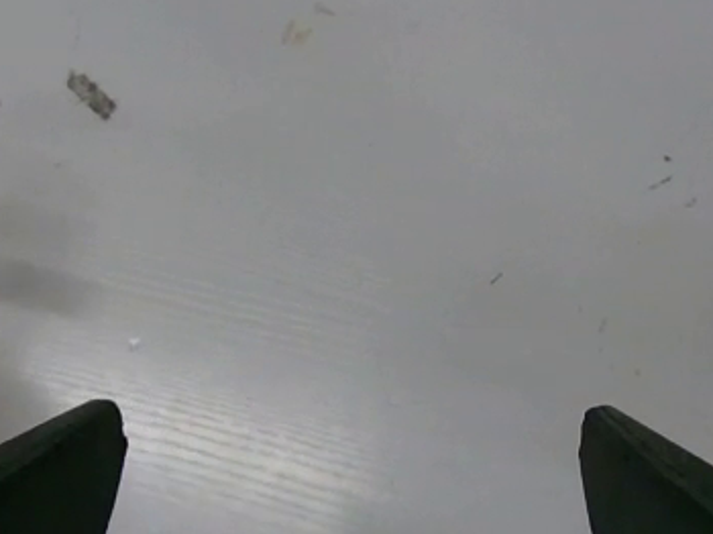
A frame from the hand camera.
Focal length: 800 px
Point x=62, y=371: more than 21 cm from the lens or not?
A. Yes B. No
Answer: A
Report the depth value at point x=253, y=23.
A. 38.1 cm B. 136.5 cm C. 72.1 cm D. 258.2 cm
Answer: A
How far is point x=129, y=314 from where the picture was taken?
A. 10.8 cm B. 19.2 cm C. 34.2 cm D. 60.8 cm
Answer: C
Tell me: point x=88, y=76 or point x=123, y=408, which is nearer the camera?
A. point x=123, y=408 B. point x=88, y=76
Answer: A
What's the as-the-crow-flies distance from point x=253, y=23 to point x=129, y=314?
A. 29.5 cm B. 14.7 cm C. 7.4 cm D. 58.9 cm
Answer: B
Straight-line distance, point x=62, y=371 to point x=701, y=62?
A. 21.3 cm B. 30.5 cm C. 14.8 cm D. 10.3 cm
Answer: B
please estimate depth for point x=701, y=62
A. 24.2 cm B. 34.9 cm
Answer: B
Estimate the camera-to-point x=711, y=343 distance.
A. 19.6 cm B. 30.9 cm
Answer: B
